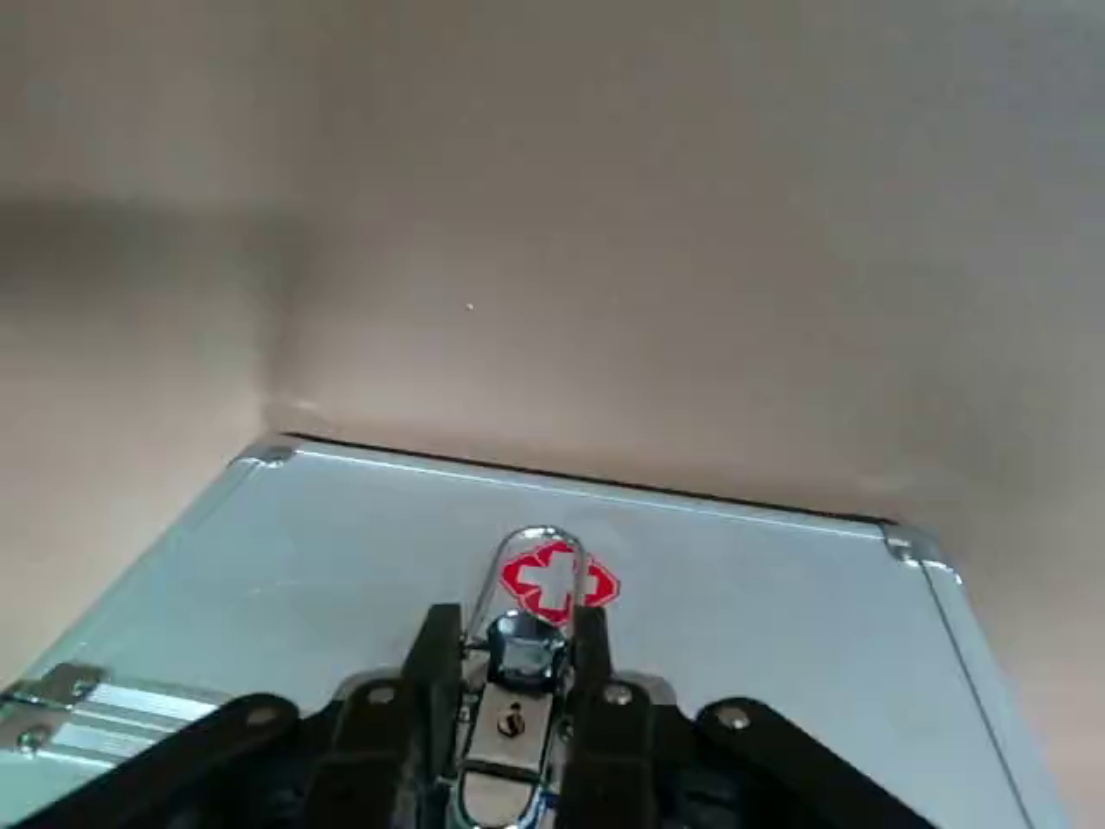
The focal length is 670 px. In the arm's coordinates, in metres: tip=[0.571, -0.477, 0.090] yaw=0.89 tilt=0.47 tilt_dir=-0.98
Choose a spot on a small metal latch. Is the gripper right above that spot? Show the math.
Small metal latch: pixel (503, 717)
Spot straight below the gripper: (520, 641)
Error right in the picture ≈ 0.000 m
Error up in the picture ≈ -0.004 m
Picture right, in the arm's axes = (cos(yaw), sin(yaw)) = (cos(0.89), sin(0.89)) = (0.629, 0.777)
Picture up, in the arm's axes = (-sin(yaw), cos(yaw)) = (-0.777, 0.629)
Move = error right * picture right + error up * picture up = 0.000 * (0.629, 0.777) + (-0.004) * (-0.777, 0.629) = (0.003, -0.003) m
Goal = tip + move = (0.571, -0.477) + (0.003, -0.003) = (0.574, -0.480) m
Length of the move = sqrt(0.003^2 + (-0.003)^2) = 0.004 m
Lined up (within 0.02 m)? 0.004 < 0.02, so yes
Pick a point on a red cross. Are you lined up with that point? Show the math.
Red cross: pixel (558, 575)
Spot straight below the gripper: (520, 641)
Error right in the picture ≈ 0.004 m
Error up in the picture ≈ -0.013 m (measured parallel to the ground, though from here the point appears above the landing spot)
Picture right, in the arm's axes = (cos(yaw), sin(yaw)) = (cos(0.89), sin(0.89)) = (0.629, 0.777)
Picture up, in the arm's axes = (-sin(yaw), cos(yaw)) = (-0.777, 0.629)
Move = error right * picture right + error up * picture up = 0.004 * (0.629, 0.777) + (-0.013) * (-0.777, 0.629) = (0.013, -0.005) m
Goal = tip + move = (0.571, -0.477) + (0.013, -0.005) = (0.584, -0.482) m
Length of the move = sqrt(0.013^2 + (-0.005)^2) = 0.014 m
Lined up (within 0.02 m)? 0.014 < 0.02, so yes
